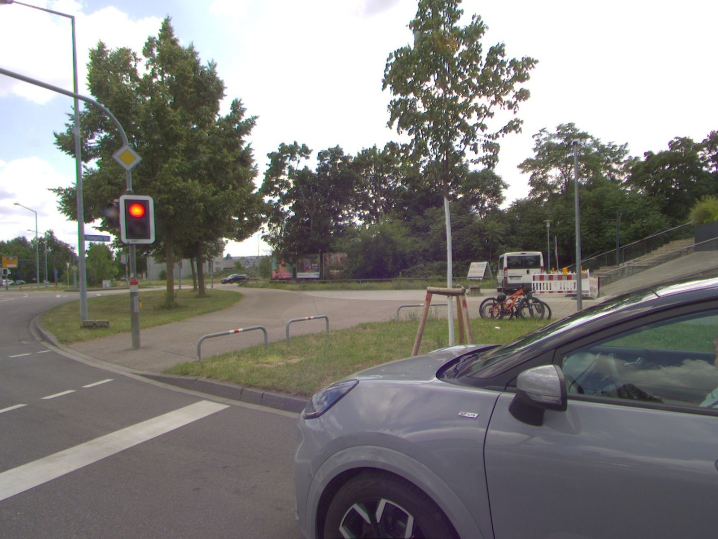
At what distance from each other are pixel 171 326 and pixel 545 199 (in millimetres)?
47375

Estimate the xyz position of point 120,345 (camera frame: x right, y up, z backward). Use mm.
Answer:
(-5419, -1658, -10321)

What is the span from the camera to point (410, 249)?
4331cm

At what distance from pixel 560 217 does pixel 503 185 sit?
6.87 m

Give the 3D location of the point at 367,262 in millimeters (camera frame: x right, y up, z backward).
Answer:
(934, 669, -45629)

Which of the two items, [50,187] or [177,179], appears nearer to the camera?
[177,179]

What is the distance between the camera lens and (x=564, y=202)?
5064 cm

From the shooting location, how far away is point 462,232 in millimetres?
43616

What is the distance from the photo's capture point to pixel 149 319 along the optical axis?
1559 cm

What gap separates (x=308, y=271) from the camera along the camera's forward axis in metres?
52.5

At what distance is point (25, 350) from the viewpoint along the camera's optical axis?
32.4 feet

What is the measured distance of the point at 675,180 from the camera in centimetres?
3653

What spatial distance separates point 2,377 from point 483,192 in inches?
1855

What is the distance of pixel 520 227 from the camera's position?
146 feet

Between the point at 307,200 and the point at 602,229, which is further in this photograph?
the point at 307,200

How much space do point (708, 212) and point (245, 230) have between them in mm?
24856

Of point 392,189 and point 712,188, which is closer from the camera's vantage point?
point 712,188

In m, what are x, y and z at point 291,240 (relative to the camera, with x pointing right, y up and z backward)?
(-7.85, 3.30, -51.93)

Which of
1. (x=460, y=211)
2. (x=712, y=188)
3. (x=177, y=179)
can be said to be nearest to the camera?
(x=177, y=179)

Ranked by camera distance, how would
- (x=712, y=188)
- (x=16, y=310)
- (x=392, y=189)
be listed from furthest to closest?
(x=392, y=189) > (x=712, y=188) > (x=16, y=310)

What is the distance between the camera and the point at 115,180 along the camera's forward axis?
16.9 meters

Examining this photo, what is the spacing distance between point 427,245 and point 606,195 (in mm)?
17502

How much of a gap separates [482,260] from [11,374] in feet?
131
